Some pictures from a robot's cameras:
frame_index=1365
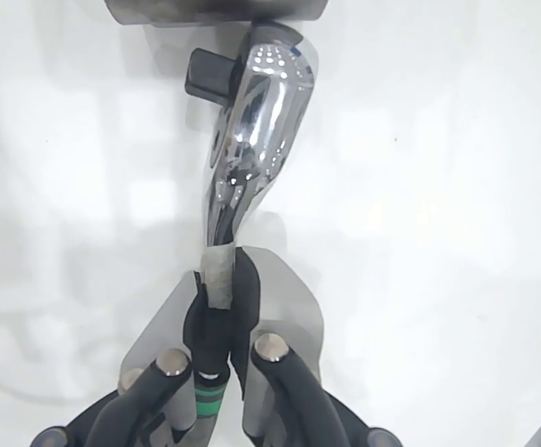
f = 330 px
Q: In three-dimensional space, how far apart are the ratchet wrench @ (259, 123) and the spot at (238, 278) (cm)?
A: ~5.1 centimeters
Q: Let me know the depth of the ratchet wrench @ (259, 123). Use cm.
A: ~9.0 centimeters
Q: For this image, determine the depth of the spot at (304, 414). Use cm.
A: ~6.8 centimeters
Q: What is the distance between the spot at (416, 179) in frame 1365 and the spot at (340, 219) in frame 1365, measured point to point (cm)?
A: ~3.0 centimeters
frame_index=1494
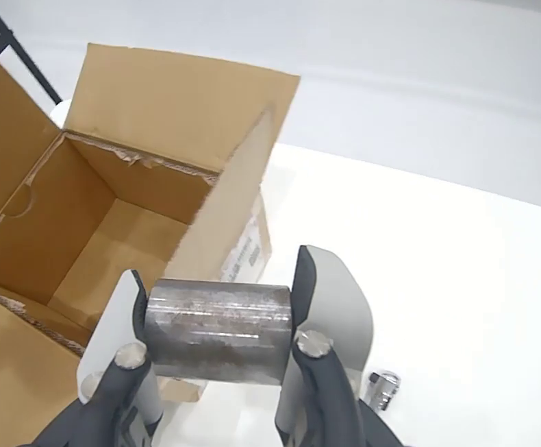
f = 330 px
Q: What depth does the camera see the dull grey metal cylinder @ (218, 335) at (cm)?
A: ~10.2 centimeters
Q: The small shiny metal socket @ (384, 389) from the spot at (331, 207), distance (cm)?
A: ~25.4 centimeters
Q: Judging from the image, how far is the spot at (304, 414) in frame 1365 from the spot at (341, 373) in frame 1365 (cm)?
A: ~10.4 centimeters
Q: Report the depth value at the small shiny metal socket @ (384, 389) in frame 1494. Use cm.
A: ~36.6 centimeters
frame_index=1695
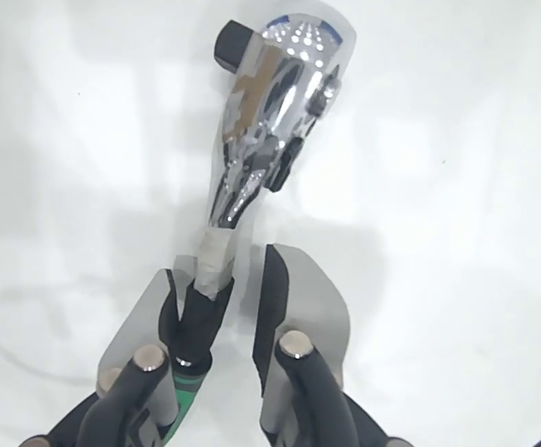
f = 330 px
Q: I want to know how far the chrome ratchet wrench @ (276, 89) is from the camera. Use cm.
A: ~8.2 centimeters
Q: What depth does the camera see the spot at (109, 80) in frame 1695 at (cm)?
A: ~10.0 centimeters
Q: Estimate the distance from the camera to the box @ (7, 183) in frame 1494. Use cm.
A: ~38.7 centimeters
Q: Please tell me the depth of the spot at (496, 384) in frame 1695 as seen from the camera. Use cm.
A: ~15.7 centimeters
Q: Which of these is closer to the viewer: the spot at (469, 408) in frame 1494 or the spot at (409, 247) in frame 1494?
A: the spot at (469, 408) in frame 1494
